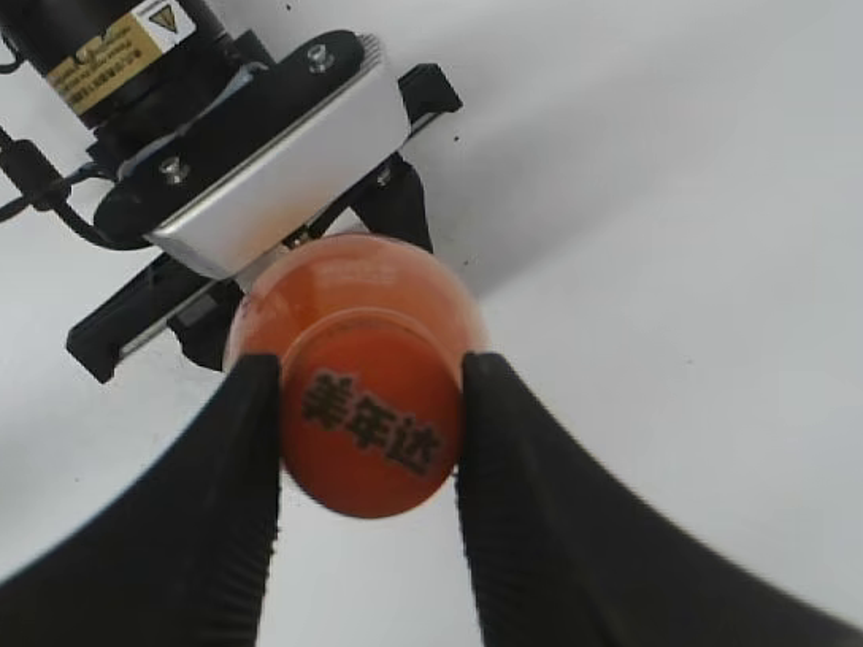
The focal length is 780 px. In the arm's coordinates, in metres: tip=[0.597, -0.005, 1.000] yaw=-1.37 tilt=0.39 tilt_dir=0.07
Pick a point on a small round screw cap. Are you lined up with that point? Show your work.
Small round screw cap: pixel (370, 435)
Spot straight below the gripper: (373, 414)
Gap right in the image ≈ -0.001 m
Gap up in the image ≈ -0.001 m
Image right, in the arm's axes = (cos(yaw), sin(yaw)) = (cos(-1.37), sin(-1.37)) = (0.199, -0.980)
Image up, in the arm's axes = (-sin(yaw), cos(yaw)) = (0.980, 0.199)
Move = gap right × image right + gap up × image up = -0.001 × (0.199, -0.980) + (-0.001) × (0.980, 0.199) = (-0.001, 0.001) m
New position = tip + move = (0.597, -0.005) + (-0.001, 0.001) = (0.596, -0.004) m
Distance to move = √((-0.001)² + 0.001²) = 0.001 m
Lined up (within 0.02 m)? 0.001 < 0.02, so yes
